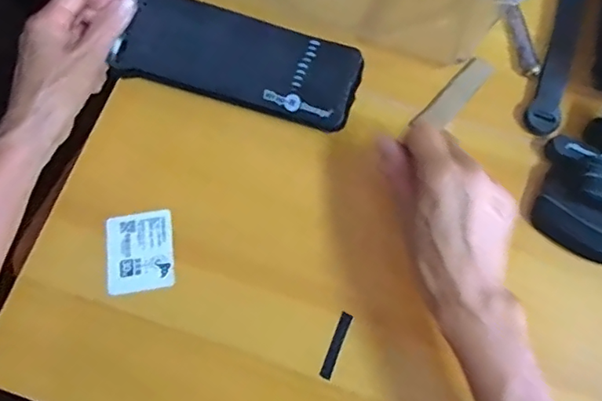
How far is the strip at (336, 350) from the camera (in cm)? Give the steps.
Edge pixels: (348, 313), (323, 379)
Real span ≈ 5.2 cm
Apparent span = √((348 - 323)² + (379 - 313)²) = 71 px
Focal length ≈ 540 px
Distance = focal length × real span / apparent span = 540 × 5.2 / 71 = 39.5 cm
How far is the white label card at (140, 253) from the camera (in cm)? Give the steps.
Edge pixels: (140, 212), (140, 293)
Real span ≈ 6.2 cm
Apparent span = 293 - 212 = 81 px
Distance = focal length × real span / apparent span = 540 × 6.2 / 81 = 41.3 cm
